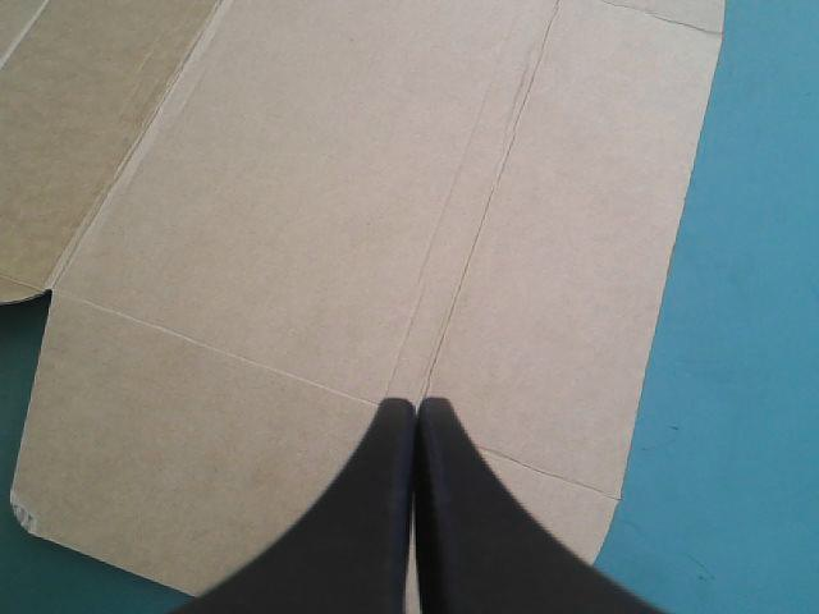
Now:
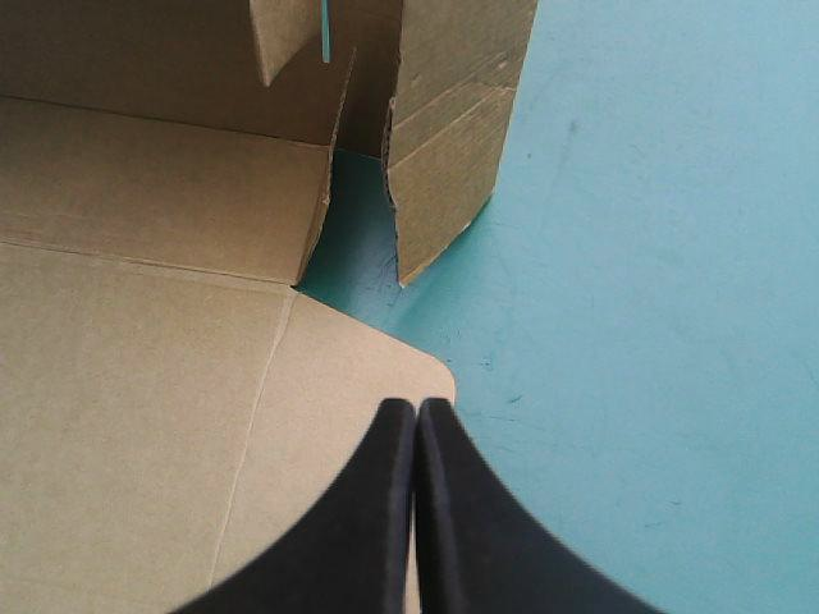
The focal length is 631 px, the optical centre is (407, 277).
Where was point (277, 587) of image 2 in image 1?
on the gripper
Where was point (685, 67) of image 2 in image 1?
out of view
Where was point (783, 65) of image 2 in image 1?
out of view
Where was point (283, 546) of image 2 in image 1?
on the gripper
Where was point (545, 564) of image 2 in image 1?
on the gripper
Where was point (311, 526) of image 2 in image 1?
on the gripper
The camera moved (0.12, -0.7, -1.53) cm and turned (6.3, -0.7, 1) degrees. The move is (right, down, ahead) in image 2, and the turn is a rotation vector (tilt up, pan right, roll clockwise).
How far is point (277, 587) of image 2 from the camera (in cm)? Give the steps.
In image 1: it moves with the camera, so can't triangulate
Depth ~ 6.2 cm
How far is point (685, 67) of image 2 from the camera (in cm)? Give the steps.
In image 1: out of view, so can't triangulate
Depth ~ 42.7 cm
